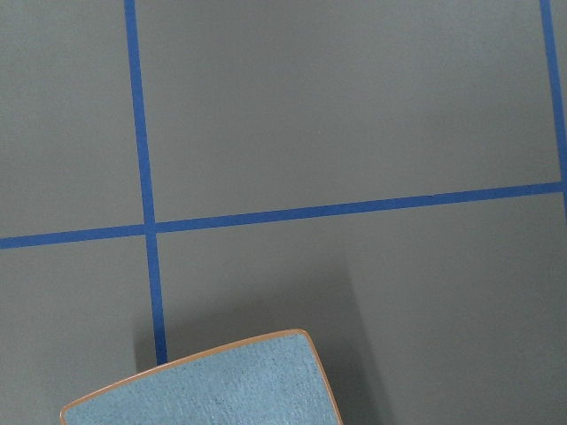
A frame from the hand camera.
[request] Under 66 cm from the camera, the spot at pixel column 82, row 335? (yes/no)
[reply] Yes.
[request] distance from the spot at pixel column 189, row 171 to the spot at pixel column 91, row 123?
[reply] 10.3 cm.
[request] If you measured straight from the spot at pixel column 399, row 152 to the spot at pixel column 14, row 40 with a ruler, what would you get?
[reply] 38.3 cm.
[request] The spot at pixel column 189, row 171 — depth?
[reply] 39.1 cm.
[request] How far are the spot at pixel column 292, row 156 and the spot at pixel column 136, row 144 from each other?
[reply] 14.8 cm.
